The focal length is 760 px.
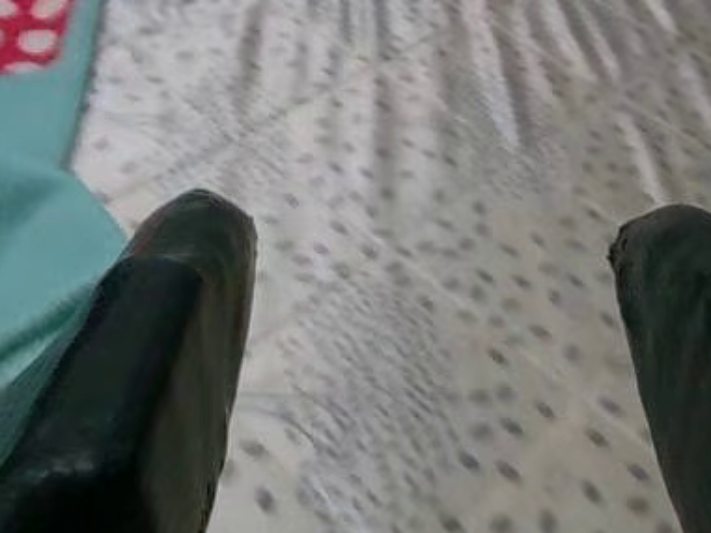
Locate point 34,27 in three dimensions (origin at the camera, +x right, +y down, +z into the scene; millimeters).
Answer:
(-174, -131, 399)

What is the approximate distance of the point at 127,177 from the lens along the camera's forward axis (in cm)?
34.8

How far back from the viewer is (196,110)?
386 millimetres

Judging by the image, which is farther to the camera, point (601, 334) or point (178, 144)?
point (178, 144)

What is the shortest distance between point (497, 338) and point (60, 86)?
0.810 feet

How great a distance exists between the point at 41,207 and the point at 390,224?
152 millimetres

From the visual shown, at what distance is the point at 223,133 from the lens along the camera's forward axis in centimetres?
37.7

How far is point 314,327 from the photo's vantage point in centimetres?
31.0

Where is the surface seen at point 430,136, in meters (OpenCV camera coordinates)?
(0.041, -0.071, 0.399)

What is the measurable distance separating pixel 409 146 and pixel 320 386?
15.4 cm

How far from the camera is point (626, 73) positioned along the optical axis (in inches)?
18.57

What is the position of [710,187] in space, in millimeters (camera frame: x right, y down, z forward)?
(198, -45, 409)

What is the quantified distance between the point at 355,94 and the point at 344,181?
0.073m

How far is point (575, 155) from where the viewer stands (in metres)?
0.407

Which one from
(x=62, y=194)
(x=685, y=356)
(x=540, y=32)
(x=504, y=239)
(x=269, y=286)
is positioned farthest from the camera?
(x=540, y=32)

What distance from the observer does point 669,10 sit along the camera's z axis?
0.540 m

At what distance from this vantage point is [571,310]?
335 mm

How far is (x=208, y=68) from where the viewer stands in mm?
409

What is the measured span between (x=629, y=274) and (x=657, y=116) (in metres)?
0.390

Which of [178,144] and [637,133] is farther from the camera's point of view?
[637,133]

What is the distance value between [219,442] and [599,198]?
1.108ft

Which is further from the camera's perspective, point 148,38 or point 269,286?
point 148,38

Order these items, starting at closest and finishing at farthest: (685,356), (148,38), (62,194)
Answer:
(685,356) → (62,194) → (148,38)
